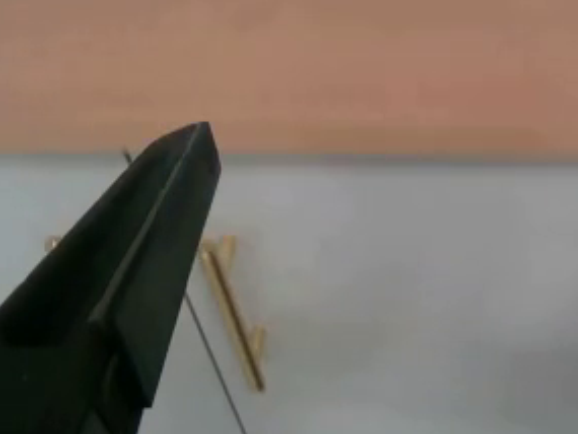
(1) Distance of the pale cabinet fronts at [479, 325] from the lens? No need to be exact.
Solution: Approximately 15 inches.
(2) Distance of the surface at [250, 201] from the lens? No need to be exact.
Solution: Approximately 13 inches.
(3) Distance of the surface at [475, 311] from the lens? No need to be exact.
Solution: Approximately 15 inches.
